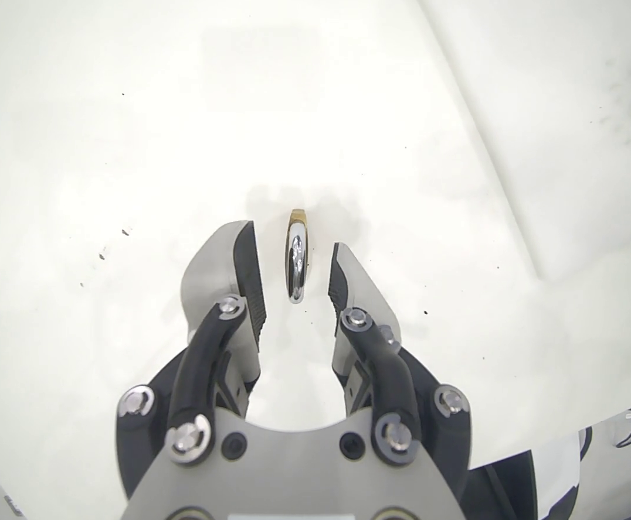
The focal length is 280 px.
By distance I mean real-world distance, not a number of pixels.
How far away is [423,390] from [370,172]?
12.6cm

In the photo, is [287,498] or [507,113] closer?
[287,498]

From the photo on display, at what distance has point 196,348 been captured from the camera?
0.077 meters

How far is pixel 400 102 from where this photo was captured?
158 millimetres

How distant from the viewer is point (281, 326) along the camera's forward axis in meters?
0.189

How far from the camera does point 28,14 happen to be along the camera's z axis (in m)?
0.136

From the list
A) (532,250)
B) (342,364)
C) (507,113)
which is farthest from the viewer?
(532,250)

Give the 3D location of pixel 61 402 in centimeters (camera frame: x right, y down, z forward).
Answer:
(-19.6, 11.1, 19.8)

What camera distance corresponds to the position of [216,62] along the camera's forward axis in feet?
0.491

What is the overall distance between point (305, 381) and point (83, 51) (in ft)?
0.827

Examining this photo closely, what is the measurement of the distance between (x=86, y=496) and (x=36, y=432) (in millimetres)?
75

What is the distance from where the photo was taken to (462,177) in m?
0.170

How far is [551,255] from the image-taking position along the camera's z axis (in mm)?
183

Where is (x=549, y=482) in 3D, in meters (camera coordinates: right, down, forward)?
(0.511, 0.485, 0.588)

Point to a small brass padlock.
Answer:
(297, 260)

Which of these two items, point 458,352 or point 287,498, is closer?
point 287,498

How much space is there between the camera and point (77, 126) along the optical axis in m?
0.154

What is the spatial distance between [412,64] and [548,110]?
0.086 meters
